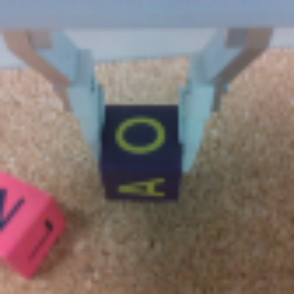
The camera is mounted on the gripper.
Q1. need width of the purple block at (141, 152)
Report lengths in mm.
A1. 38 mm.

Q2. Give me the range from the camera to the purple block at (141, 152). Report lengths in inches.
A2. 7.2 in.

